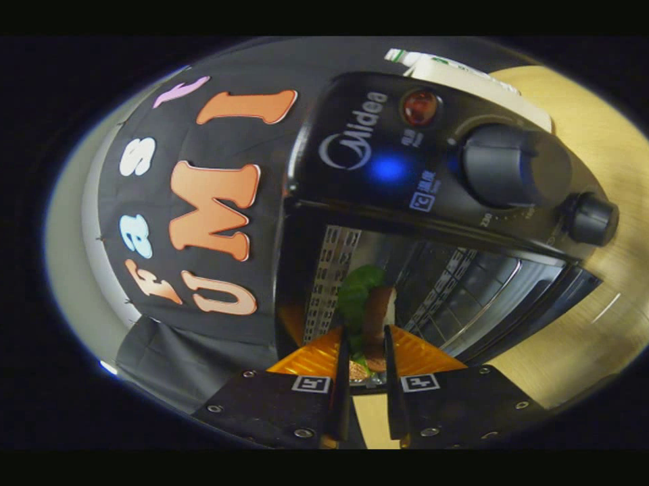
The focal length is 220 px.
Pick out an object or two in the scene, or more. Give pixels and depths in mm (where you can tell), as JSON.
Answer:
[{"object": "oven", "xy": [441, 202]}, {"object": "indicator lamp", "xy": [420, 108]}, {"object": "light wood-grain table", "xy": [624, 202]}, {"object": "perforated inner wall", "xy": [332, 270]}, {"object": "door", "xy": [522, 304], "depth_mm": 95}, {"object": "black cloth wall", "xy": [144, 223]}]

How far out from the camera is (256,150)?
0.522m

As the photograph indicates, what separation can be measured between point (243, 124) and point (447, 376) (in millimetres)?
653

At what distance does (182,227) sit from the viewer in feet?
2.034

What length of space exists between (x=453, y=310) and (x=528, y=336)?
7.9 centimetres

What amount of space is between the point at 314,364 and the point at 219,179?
0.608m

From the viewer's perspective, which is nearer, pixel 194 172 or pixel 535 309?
pixel 535 309

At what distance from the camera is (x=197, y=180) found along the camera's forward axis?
1.796 ft

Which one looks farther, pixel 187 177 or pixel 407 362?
pixel 187 177

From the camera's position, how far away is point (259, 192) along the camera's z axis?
0.575 meters

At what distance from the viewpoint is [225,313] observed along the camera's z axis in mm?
815

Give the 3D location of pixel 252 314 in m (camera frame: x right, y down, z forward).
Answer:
(-0.301, 0.319, 0.820)

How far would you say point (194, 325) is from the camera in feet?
2.837

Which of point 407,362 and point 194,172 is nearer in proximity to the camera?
point 407,362

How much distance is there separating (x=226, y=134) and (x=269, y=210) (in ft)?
0.937

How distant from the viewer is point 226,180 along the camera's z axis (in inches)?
21.82

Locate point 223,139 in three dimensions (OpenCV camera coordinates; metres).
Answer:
(-0.293, -0.322, 0.501)

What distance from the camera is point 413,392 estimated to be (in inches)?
2.18
